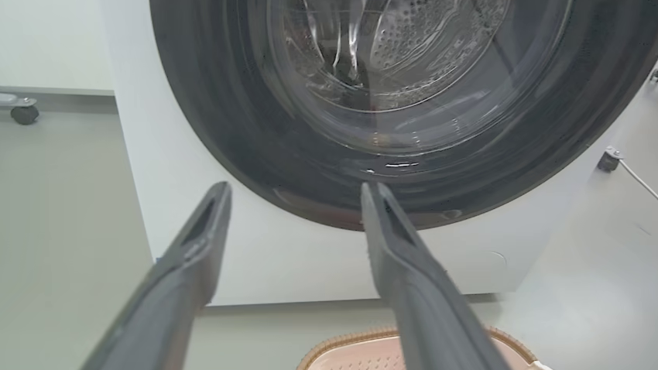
<question>Which is the far one, the spot at pixel (499, 273) or the spot at pixel (85, 135)?
(a) the spot at pixel (85, 135) (b) the spot at pixel (499, 273)</question>
<answer>a</answer>
<question>Compare the depth of the spot at pixel (291, 287) and the spot at pixel (104, 170). Which is farther?
(a) the spot at pixel (291, 287) (b) the spot at pixel (104, 170)</question>
<answer>b</answer>
<question>How far away from the viewer does the spot at pixel (436, 35) sit?
(a) 757 millimeters (b) 140 millimeters (c) 245 millimeters (d) 431 millimeters</question>
<answer>d</answer>
<question>How far from the spot at pixel (291, 287) is the spot at pixel (436, 35)?
(a) 983 millimeters (b) 418 millimeters (c) 641 millimeters (d) 273 millimeters</question>
<answer>b</answer>
<question>If I'm looking through this camera, how far away is the spot at pixel (604, 18)?
(a) 83 millimeters (b) 180 millimeters (c) 390 millimeters (d) 847 millimeters</question>
<answer>c</answer>
